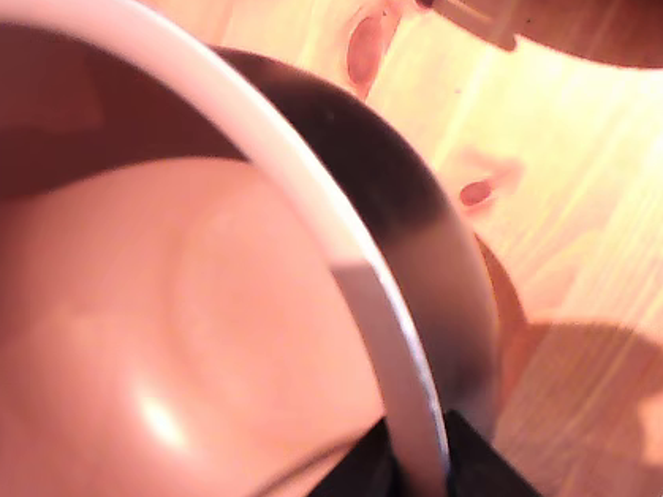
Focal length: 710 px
Check the photo: how much farther is pixel [390, 22] than pixel [269, 128]? about 0.236 m
Determine whether pixel [367, 89] is positioned at a distance of less than 0.2 m from the camera. Yes or no? no
camera to pixel [402, 38] distance pls about 0.334 m
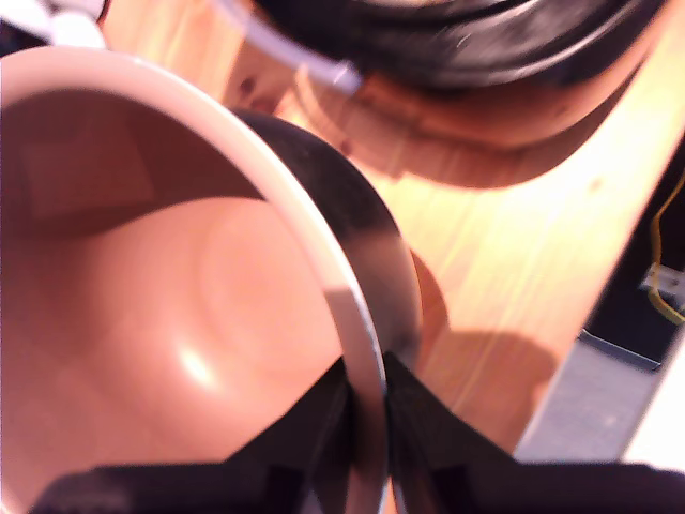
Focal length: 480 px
Check the photo: how much farther is pixel [413, 228] than pixel [336, 419]? about 0.248 m
Determine whether pixel [258, 475] is positioned at a distance of less than 0.03 m from the camera. Yes or no? no
camera to pixel [194, 481] distance pls about 0.057 m
